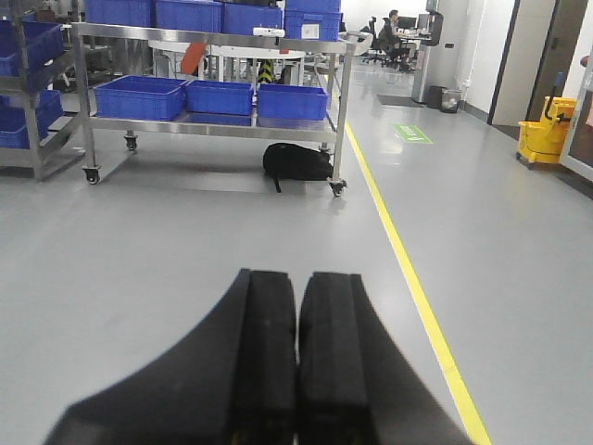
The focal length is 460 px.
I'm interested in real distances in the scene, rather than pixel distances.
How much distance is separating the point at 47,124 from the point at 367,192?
1906mm

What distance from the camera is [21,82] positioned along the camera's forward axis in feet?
7.48

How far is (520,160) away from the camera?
3.66 metres

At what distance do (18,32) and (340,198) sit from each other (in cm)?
184.6

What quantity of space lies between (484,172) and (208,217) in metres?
2.08

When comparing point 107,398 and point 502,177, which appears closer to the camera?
point 107,398

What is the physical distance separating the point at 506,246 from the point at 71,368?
194.5 cm

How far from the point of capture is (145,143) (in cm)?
329.2

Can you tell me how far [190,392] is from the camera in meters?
0.07

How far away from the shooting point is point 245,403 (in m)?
0.07

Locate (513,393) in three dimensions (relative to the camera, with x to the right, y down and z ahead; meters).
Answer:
(0.663, 0.569, 1.369)

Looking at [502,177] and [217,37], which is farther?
[502,177]

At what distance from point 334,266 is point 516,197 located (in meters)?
1.58

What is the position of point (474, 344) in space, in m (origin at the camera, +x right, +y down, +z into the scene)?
(0.626, 0.483, 1.560)

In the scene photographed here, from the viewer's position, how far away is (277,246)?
2.05 m

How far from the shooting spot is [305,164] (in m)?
2.81

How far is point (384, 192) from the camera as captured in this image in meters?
2.78

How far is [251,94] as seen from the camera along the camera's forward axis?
2854mm

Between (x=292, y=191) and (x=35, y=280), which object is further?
(x=292, y=191)

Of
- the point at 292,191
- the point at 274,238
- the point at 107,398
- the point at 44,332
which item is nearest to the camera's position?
the point at 107,398

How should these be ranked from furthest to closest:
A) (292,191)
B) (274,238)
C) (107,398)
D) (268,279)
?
(292,191), (274,238), (268,279), (107,398)

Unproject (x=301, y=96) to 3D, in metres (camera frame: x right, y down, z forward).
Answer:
(0.072, -0.626, 2.727)

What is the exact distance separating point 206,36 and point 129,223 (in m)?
1.00
